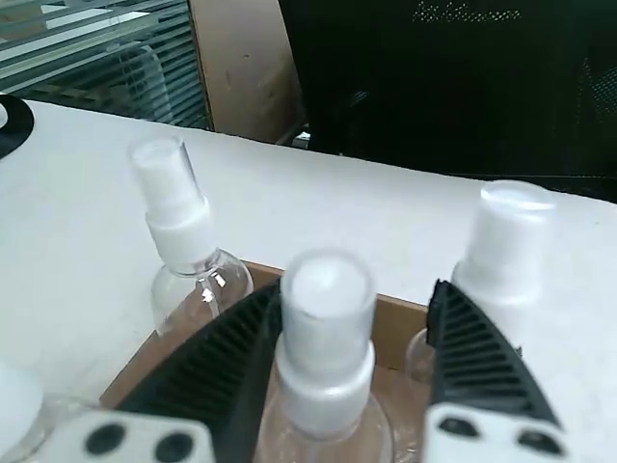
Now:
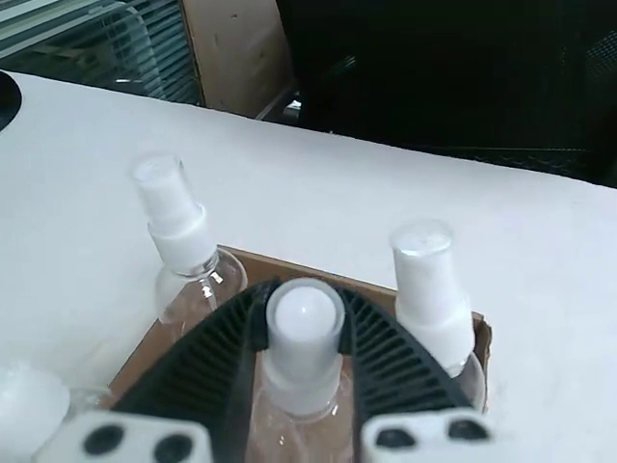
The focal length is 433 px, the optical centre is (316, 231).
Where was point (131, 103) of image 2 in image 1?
[141, 128]
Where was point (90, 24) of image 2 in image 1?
[105, 61]
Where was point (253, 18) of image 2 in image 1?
[263, 59]
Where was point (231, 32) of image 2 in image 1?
[243, 71]
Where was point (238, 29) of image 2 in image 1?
[249, 68]
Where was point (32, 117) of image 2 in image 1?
[41, 140]
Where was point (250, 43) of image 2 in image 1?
[260, 82]
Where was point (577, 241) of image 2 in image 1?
[603, 261]
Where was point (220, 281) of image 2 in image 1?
[222, 284]
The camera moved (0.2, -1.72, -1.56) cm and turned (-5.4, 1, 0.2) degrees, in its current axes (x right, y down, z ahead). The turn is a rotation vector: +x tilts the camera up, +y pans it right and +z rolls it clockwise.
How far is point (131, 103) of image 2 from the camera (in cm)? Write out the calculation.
In image 1: (141, 128)
Lens distortion: small
With the camera's turn undone = (141, 128) rotated by (5.4, -1, -0.2) degrees = (127, 83)
Disparity in y = 83 − 103 = -20 px
Pixels from centre = 83 − 231 = -148 px
Depth = (focal length × move down − pixels from centre × move ahead) / disparity = (433 × (-1.72) − (-148) × (-1.56)) / (-20) = (-744.76 − 230.88) / (-20) = -975.64 / (-20) = 48.8 cm
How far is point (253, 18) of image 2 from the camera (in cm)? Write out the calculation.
In image 1: (263, 59)
Lens distortion: small
With the camera's turn undone = (263, 59) rotated by (5.4, -1, -0.2) degrees = (252, 9)
Disparity in y = 9 − 18 = -9 px, too small to triangulate
Estimated depth ≈ 112.5 cm
